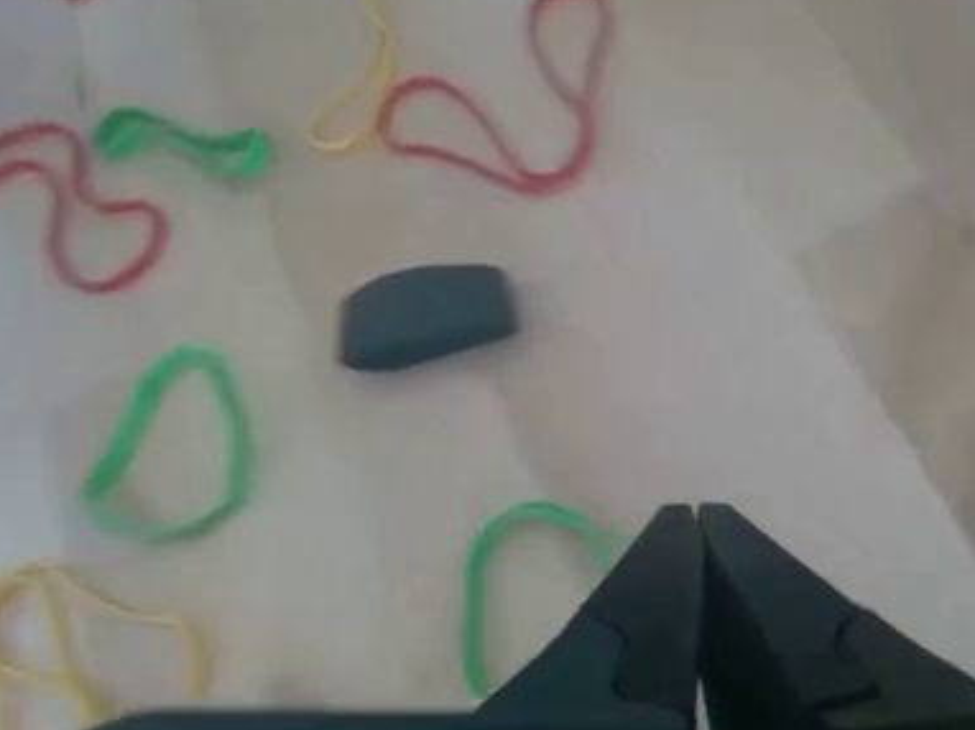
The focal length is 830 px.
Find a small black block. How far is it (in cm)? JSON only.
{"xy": [432, 310], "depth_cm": 23.5}
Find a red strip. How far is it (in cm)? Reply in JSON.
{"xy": [516, 177], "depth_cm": 26.4}
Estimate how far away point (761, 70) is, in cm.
25.8
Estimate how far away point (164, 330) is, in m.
0.272
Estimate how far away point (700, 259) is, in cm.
24.2
